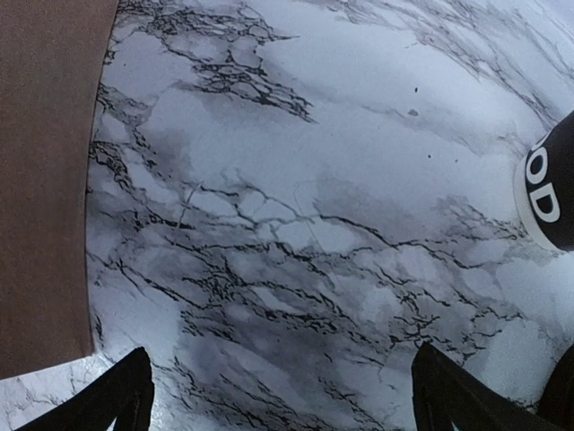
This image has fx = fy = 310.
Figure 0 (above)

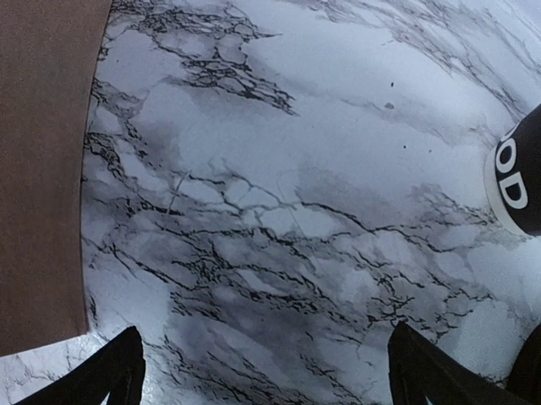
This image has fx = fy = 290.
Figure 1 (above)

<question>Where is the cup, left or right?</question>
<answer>Right.</answer>
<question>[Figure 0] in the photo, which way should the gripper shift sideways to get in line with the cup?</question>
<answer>Right.</answer>
